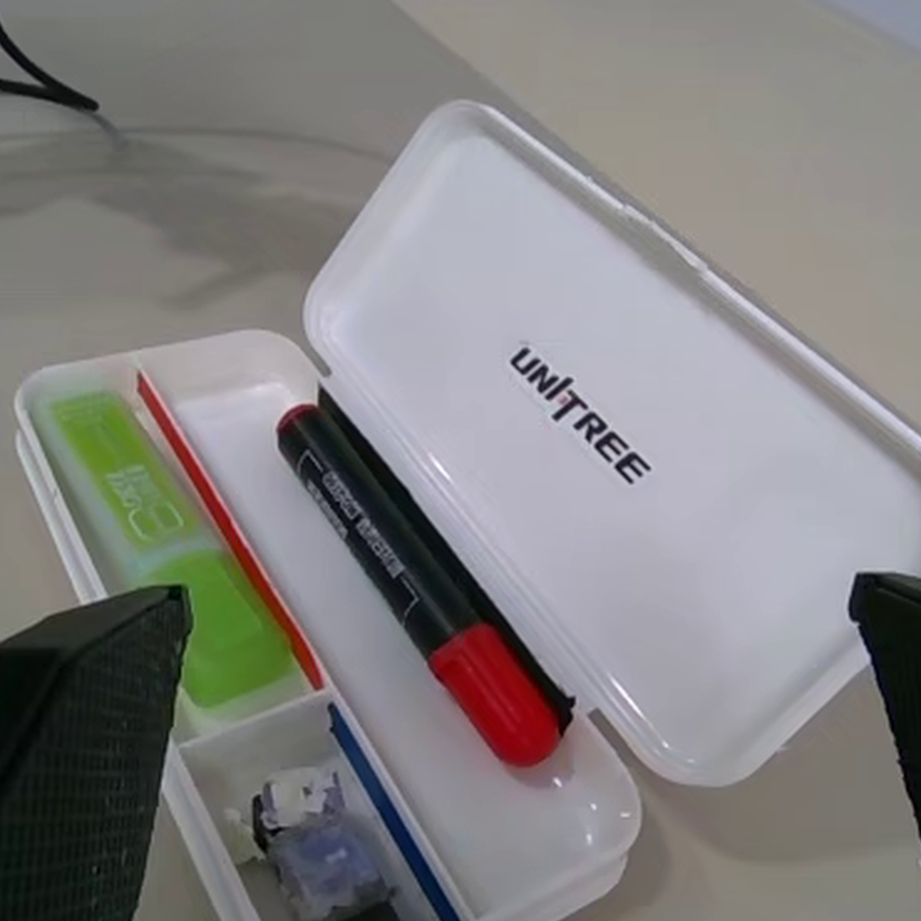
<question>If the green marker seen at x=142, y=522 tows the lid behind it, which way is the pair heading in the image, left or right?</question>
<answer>left</answer>
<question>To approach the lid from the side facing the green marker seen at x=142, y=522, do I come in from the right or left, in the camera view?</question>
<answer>left</answer>
